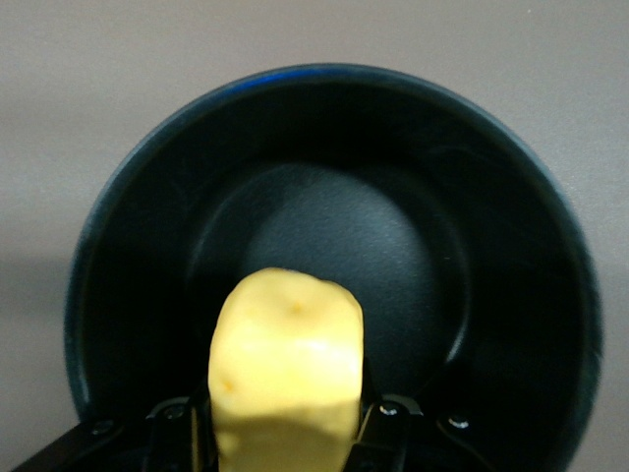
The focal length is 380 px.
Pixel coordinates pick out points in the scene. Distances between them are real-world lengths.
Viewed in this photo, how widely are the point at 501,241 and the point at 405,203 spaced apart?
0.052 meters

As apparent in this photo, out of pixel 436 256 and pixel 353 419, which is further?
pixel 436 256

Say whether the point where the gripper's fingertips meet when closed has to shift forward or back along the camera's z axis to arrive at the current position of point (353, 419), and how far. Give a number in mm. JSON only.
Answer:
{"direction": "back", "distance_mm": 45}

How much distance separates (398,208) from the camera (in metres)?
0.200

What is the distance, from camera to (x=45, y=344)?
0.210 metres

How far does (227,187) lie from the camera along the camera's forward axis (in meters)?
0.194

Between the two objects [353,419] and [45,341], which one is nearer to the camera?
[353,419]

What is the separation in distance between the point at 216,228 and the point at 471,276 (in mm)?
136

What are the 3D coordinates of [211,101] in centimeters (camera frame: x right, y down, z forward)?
(-3.2, -4.2, 11.7)

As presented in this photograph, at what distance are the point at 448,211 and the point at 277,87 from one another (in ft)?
0.380

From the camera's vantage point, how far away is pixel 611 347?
200 millimetres

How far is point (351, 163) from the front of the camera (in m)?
0.199

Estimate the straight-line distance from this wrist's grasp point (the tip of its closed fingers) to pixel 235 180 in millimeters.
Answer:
99

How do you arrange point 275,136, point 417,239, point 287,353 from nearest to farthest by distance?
point 287,353 → point 275,136 → point 417,239

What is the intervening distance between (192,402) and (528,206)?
13.2cm

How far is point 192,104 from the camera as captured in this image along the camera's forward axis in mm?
116

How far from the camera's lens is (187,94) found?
0.209m

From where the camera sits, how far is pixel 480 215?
0.573 feet

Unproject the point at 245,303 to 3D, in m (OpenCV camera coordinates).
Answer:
(-0.023, 0.021, 0.124)

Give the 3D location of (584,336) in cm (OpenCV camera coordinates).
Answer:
(8.7, 3.2, 12.3)

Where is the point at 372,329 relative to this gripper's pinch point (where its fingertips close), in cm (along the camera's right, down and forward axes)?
(4.1, -1.1, 3.8)

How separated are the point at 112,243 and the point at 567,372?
0.162 m

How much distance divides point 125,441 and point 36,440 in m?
0.155

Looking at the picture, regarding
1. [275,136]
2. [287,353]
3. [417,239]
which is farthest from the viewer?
[417,239]

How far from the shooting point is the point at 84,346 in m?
0.126

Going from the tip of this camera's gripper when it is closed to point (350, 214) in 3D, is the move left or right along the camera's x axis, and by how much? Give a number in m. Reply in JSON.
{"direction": "right", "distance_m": 0.029}

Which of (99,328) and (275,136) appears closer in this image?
(99,328)
